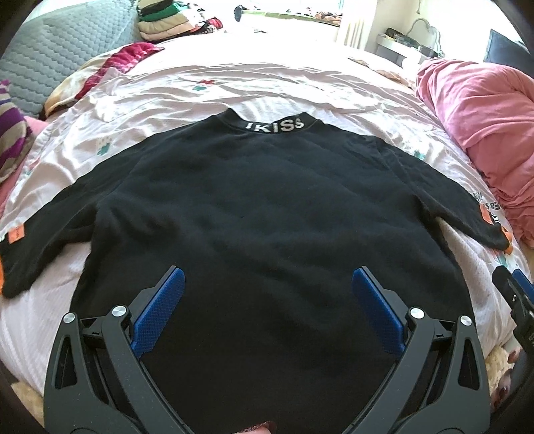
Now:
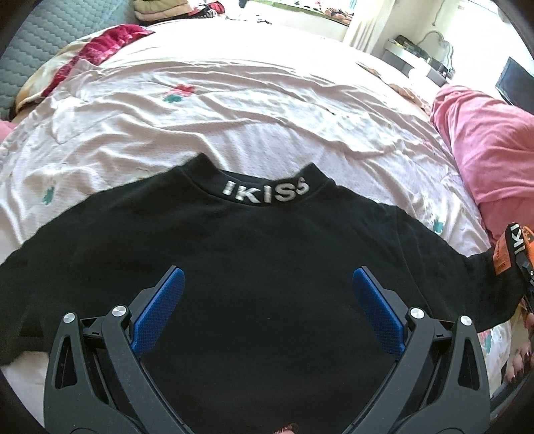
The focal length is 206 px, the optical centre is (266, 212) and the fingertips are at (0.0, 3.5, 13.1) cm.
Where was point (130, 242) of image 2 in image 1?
[182, 153]
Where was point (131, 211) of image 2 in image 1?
[182, 138]
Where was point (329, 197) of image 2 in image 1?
[319, 129]
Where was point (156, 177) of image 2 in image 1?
[199, 122]
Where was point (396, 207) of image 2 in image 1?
[374, 137]
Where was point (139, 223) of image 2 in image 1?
[188, 143]
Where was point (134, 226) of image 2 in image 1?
[185, 145]
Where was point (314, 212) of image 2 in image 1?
[310, 137]
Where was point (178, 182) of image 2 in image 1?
[215, 123]
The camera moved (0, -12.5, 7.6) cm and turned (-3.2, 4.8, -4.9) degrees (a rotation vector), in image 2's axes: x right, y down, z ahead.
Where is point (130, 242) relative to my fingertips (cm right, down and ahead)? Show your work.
Match in image 1: (182, 153)
Lens distortion: too large to triangulate
Depth ≈ 15.2 cm
Right of the camera ≈ -12.0 cm
Down from the camera ≈ 2.6 cm
From the fingertips = (right, down, depth) − fingertips = (-12.0, 2.6, 15.2) − (0.0, 3.5, 13.1) = (-12.0, -0.9, 2.1) cm
If I closed now, would that point be between the fingertips? no
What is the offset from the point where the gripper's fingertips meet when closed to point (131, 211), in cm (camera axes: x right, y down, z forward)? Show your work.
Match in image 1: (182, 138)
Lens distortion: too large to triangulate
Depth ≈ 16.4 cm
Right of the camera ≈ -12.7 cm
Down from the camera ≈ -0.1 cm
From the fingertips = (right, down, depth) − fingertips = (-12.7, -0.1, 16.4) − (0.0, 3.5, 13.1) = (-12.7, -3.6, 3.3) cm
If I closed now, would that point be between the fingertips? no
